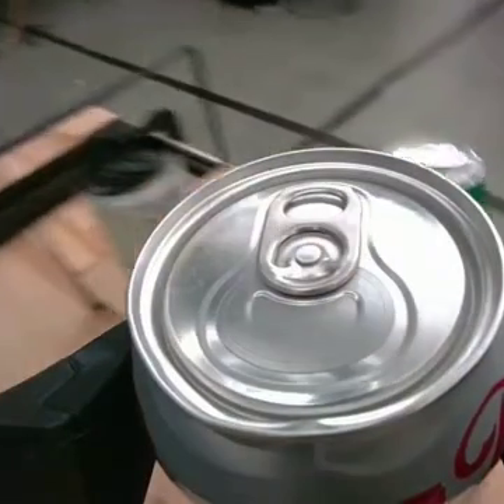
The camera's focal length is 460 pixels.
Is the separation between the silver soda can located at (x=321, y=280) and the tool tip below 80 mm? yes
